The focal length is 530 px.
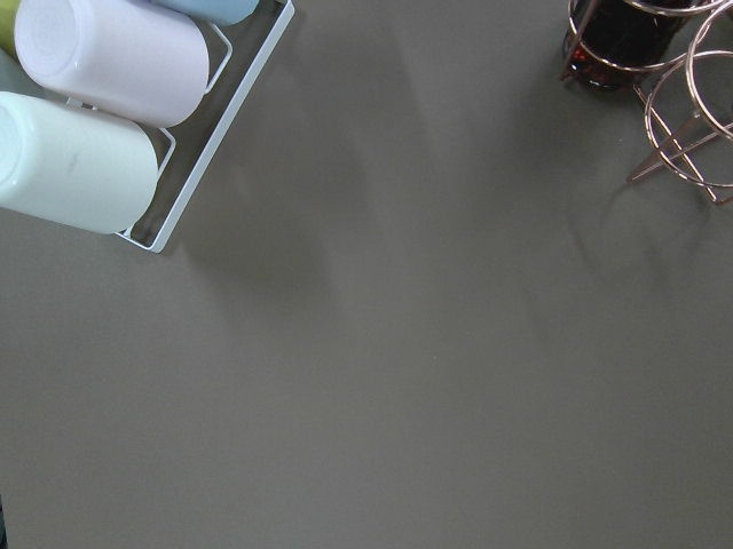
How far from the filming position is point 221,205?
0.42m

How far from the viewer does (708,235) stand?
369 millimetres

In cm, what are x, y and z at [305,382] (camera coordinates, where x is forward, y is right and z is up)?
(39.6, -4.6, -7.8)

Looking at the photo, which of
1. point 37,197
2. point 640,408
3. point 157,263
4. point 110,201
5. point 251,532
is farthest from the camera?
point 157,263

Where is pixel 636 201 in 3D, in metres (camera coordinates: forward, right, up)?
(0.378, 0.191, 0.054)

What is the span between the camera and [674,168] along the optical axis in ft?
1.04

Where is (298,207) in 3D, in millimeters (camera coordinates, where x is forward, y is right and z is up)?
(413, -53, 54)

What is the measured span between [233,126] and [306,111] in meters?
0.06

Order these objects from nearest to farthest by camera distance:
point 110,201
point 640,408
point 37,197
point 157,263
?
point 37,197, point 110,201, point 640,408, point 157,263

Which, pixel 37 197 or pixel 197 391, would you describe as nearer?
pixel 37 197

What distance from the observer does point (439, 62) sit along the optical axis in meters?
0.41

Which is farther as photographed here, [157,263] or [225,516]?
[157,263]

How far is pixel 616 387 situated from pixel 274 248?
0.27m

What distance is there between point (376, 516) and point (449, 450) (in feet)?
0.23

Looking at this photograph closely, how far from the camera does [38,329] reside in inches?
17.02

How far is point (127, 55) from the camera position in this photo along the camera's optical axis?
29.3 centimetres

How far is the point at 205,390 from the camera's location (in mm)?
406

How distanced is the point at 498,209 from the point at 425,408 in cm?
15.4

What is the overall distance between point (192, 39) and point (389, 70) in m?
0.15

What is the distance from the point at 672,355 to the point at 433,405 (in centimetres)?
16.6

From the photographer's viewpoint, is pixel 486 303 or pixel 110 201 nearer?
pixel 110 201

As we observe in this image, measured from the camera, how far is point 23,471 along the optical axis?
1.376 ft

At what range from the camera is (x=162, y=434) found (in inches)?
16.02
